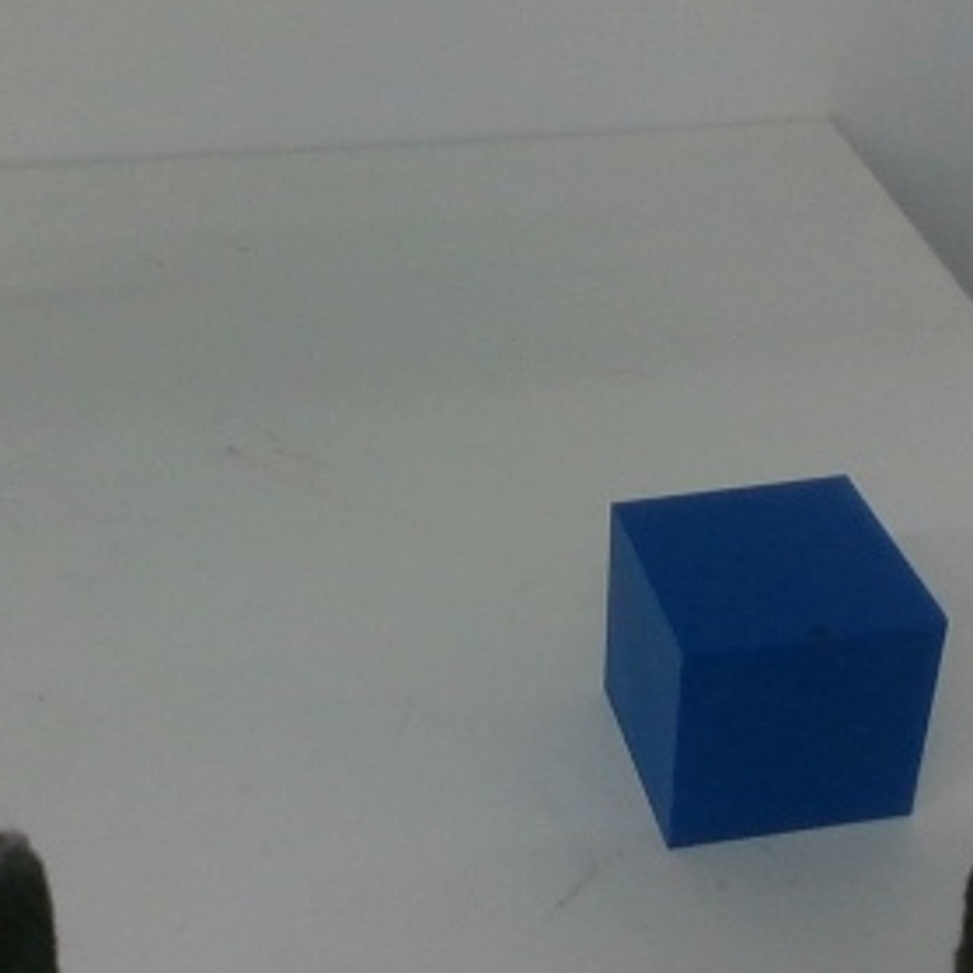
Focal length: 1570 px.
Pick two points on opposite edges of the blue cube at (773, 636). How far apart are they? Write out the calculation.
Physical size ~ 7.0 cm
Edges: (755, 485), (797, 828)
Size in the image = sqrt((797 - 755)**2 + (828 - 485)**2) = 346 px
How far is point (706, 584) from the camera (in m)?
0.30
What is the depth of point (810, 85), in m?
0.63
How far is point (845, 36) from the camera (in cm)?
62.4
